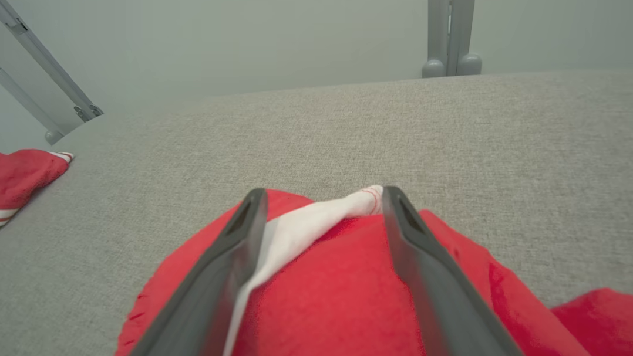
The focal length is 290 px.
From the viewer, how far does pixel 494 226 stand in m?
0.153

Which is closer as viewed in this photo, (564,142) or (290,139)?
(564,142)

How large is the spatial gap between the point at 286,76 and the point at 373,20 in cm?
22.0

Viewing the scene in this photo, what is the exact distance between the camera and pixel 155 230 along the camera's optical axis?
0.214 meters

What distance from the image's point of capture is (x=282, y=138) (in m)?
0.257

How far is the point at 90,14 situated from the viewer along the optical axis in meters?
0.645

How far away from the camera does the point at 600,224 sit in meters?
0.140

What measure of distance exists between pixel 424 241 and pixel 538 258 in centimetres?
9.7

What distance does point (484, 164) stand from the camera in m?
0.183

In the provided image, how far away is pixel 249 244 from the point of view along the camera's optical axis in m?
0.086

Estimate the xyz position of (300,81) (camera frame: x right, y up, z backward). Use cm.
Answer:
(-3.4, 21.5, -64.3)

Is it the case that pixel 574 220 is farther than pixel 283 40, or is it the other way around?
pixel 283 40

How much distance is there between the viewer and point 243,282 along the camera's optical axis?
0.277 ft

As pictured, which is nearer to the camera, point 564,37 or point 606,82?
point 606,82

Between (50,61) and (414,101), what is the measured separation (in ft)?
3.344

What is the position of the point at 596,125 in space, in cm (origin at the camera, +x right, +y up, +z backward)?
(18.8, 3.5, -18.7)

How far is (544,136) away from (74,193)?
16.09 inches

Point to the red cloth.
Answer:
[337, 291]
